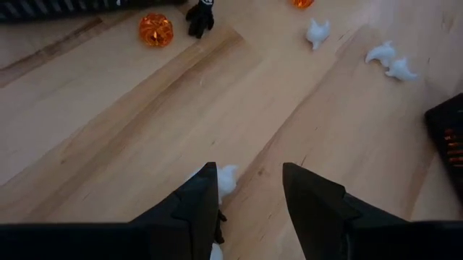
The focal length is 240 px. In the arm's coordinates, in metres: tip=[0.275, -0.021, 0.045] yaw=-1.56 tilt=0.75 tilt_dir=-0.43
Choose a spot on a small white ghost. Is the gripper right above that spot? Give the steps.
Small white ghost: at (228, 178)
Spot straight below the gripper: (225, 181)
Error right in the image ≈ 0.001 m
Error up in the image ≈ 0.002 m
Image right, in the arm's axes = (cos(yaw), sin(yaw)) = (cos(-1.56), sin(-1.56)) = (0.011, -1.000)
Image up, in the arm's axes = (-sin(yaw), cos(yaw)) = (1.000, 0.011)
Move = error right · image right + error up · image up = 0.001 · (0.011, -1.000) + 0.002 · (1.000, 0.011) = (0.002, -0.001) m
New position = tip + move = (0.275, -0.021) + (0.002, -0.001) = (0.277, -0.022) m
Distance to move = √(0.002² + (-0.001)²) = 0.002 m
Lined up (within 0.02 m)? 0.002 < 0.02, so yes
